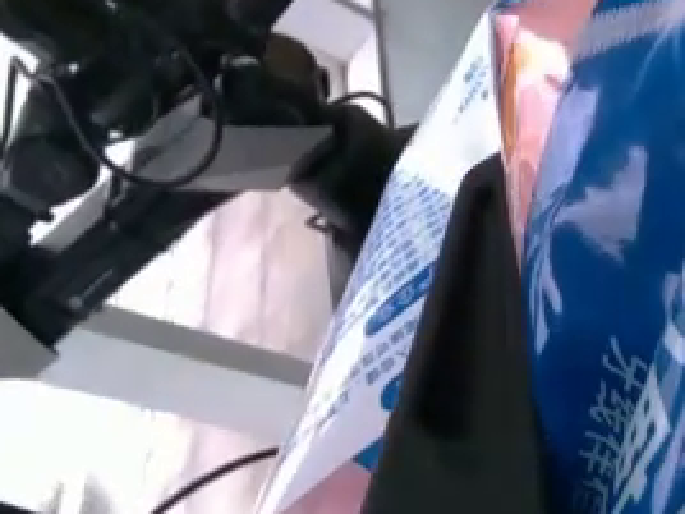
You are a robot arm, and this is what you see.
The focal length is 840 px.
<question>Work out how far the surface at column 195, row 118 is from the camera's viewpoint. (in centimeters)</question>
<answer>57.3 cm</answer>
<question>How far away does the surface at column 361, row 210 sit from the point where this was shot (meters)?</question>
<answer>0.644 m</answer>
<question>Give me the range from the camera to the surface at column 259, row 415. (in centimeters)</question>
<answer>206.2 cm</answer>
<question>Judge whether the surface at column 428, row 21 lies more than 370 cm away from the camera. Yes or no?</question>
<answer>No</answer>
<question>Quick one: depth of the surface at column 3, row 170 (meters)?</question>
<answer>0.608 m</answer>
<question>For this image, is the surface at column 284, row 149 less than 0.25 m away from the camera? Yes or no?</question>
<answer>No</answer>
